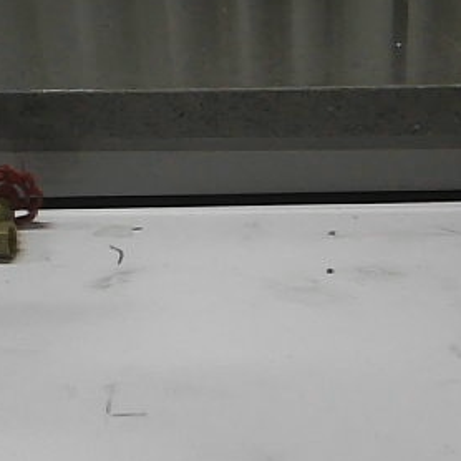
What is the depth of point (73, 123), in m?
0.623
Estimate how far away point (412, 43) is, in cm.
123.8
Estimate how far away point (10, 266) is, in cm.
56.0
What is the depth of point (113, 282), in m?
0.538
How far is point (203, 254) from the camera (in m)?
0.580
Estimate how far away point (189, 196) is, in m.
0.665
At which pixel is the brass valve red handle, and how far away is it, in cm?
(4, 196), 59.9 cm
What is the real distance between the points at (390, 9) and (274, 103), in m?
0.683
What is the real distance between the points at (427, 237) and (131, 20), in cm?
86.9
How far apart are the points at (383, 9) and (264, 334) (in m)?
0.868
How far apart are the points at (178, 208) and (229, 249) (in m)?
0.084
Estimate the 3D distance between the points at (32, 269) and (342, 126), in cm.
25.3
